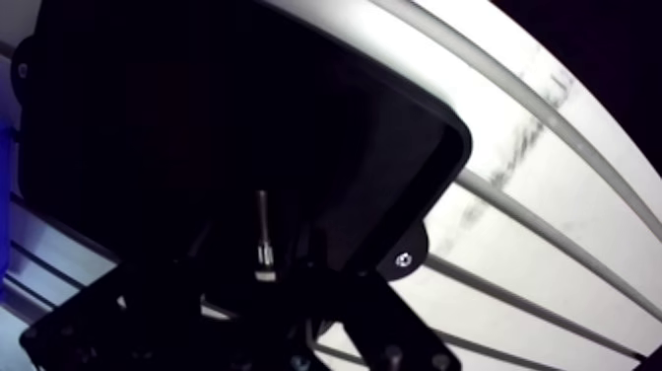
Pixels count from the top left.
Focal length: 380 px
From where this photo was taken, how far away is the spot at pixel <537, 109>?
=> About 15.8 centimetres from the camera.
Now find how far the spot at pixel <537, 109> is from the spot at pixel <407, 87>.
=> About 7.3 centimetres.
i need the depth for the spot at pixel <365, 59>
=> Around 13.6 centimetres.
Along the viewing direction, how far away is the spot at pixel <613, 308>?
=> Roughly 22.6 centimetres from the viewpoint.
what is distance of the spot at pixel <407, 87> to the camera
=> The depth is 13.8 centimetres.
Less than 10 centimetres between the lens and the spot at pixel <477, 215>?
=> No
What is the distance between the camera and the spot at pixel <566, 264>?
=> The spot at pixel <566, 264> sits about 20.3 centimetres away.
